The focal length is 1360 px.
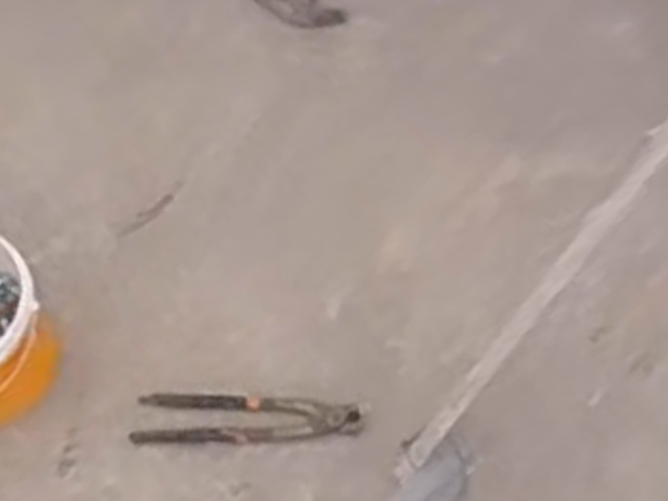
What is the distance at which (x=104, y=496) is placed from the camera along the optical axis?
136.2cm

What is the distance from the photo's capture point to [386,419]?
4.513 ft

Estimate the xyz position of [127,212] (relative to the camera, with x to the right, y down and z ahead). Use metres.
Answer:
(-0.223, -0.042, 1.497)

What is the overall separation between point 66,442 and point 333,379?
0.882ft

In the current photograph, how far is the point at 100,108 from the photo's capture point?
1.549 m

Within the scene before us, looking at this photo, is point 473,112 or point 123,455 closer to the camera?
point 123,455

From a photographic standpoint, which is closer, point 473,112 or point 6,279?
point 6,279

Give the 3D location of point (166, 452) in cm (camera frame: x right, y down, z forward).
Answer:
(-16.4, 19.7, 137.6)

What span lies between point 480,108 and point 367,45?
0.511 feet

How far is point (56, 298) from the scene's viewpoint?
1421 mm

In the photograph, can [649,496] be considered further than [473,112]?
No

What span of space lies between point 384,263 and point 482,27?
31.9 cm

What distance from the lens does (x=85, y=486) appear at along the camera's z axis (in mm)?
1363

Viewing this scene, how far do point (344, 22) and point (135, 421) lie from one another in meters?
0.523

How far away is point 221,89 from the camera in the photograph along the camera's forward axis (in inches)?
61.32

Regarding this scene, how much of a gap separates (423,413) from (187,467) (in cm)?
23.8

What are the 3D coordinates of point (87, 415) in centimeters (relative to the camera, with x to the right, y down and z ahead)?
(-24.4, 16.3, 139.0)

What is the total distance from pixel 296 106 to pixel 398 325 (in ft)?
0.951

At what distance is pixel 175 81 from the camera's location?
1563 mm

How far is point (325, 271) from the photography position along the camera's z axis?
1.451 metres

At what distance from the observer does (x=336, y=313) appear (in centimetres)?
141.8
